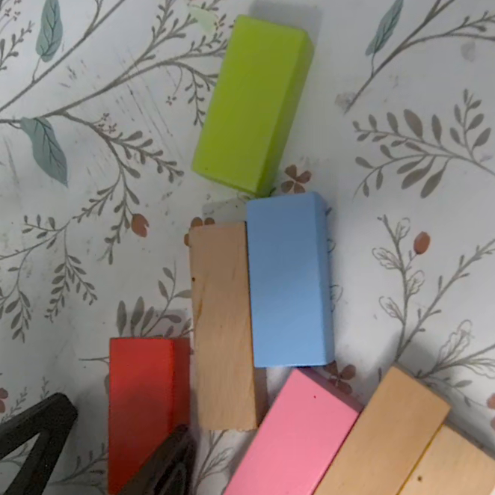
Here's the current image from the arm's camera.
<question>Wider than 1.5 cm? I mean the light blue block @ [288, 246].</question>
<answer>Yes.</answer>
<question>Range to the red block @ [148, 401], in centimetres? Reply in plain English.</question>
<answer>The red block @ [148, 401] sits 20.1 cm from the camera.</answer>
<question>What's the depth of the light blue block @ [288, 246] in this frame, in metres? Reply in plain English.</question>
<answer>The light blue block @ [288, 246] lies at roughly 0.189 m from the camera.</answer>
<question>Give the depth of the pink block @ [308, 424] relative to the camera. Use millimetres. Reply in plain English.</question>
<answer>The pink block @ [308, 424] is at a depth of 185 mm.</answer>
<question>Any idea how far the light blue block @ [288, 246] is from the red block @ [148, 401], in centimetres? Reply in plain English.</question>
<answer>The estimated distance from the red block @ [148, 401] to the light blue block @ [288, 246] is 8.1 cm.</answer>
